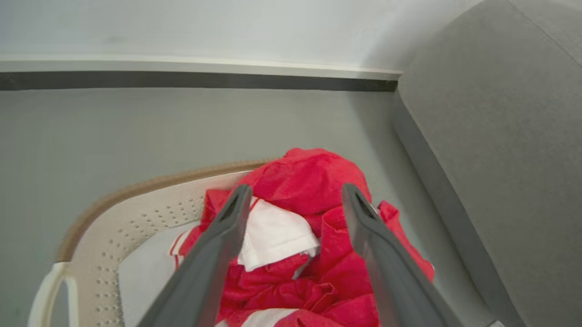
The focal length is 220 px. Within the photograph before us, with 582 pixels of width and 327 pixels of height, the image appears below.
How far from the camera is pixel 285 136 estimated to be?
19.25 inches

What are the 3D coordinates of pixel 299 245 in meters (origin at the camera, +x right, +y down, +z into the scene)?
(0.011, 0.086, 0.264)

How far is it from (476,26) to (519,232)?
0.330 metres

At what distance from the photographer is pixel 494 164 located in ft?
1.083

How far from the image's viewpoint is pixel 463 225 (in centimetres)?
39.7

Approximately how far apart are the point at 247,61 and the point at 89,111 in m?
0.314

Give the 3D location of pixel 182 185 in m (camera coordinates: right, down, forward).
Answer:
(-0.119, 0.014, 0.242)

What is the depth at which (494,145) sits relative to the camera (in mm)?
328

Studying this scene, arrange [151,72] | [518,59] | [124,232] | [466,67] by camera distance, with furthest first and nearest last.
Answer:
1. [151,72]
2. [466,67]
3. [518,59]
4. [124,232]

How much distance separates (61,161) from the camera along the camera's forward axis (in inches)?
13.64

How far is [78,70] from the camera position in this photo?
0.375 metres

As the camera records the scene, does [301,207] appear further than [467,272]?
No

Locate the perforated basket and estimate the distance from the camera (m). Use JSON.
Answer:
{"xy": [136, 214], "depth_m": 0.236}

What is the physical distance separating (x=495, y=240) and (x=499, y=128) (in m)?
0.176

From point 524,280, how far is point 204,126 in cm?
59.4

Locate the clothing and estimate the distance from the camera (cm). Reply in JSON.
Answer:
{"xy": [313, 179], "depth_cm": 26.9}

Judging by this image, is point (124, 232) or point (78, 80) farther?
point (78, 80)

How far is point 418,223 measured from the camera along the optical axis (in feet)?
1.544

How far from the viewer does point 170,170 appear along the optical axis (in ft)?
1.265
